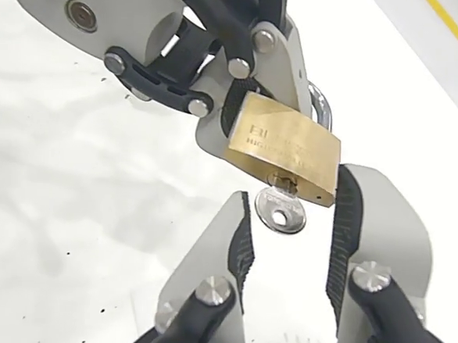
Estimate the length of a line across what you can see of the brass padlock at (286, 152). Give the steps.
Physical span ≈ 3.1 cm
Edge pixels: (272, 185), (304, 116)
Apparent span = sqrt((304 - 272)^2 + (185 - 116)^2) = 76 px
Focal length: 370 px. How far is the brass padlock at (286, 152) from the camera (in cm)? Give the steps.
Depth = focal length * physical span / apparent span = 370 * 3.1 / 76 = 15.1 cm
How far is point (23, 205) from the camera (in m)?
0.247
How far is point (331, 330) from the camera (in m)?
0.281
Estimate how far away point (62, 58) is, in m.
0.298
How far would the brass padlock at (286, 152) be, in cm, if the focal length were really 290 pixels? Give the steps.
Depth = focal length * physical span / apparent span = 290 * 3.1 / 76 = 11.8 cm
